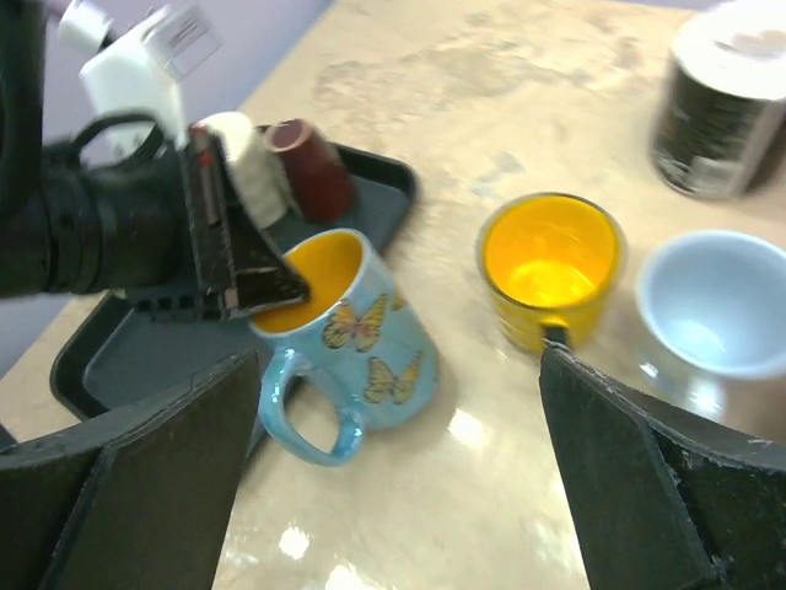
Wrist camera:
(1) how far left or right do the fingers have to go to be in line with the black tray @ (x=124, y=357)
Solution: left 266 mm
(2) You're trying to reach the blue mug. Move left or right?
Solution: left
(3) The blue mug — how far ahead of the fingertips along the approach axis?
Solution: 74 mm
